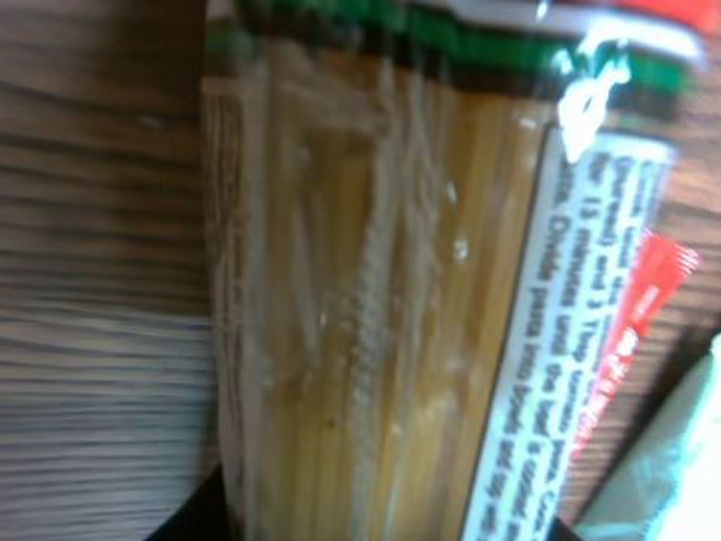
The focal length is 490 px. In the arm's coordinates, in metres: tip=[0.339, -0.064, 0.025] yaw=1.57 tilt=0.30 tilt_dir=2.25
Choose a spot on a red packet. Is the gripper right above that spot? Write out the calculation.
Red packet: at (669, 262)
Where the gripper would land: (317, 366)
Error right in the picture ≈ 0.105 m
Error up in the picture ≈ 0.023 m
Picture right, in the arm's axes = (cos(yaw), sin(yaw)) = (cos(1.57), sin(1.57)) = (0.001, 1.000)
Picture up, in the arm's axes = (-sin(yaw), cos(yaw)) = (-1.000, 0.001)
Move = error right × picture right + error up × picture up = 0.105 × (0.001, 1.000) + 0.023 × (-1.000, 0.001) = (-0.023, 0.105) m
Goal = tip + move = (0.339, -0.064) + (-0.023, 0.105) = (0.316, 0.041) m
Distance to move = √((-0.023)² + 0.105²) = 0.107 m
Lined up (within 0.02 m)? 0.107 ≥ 0.02, so no
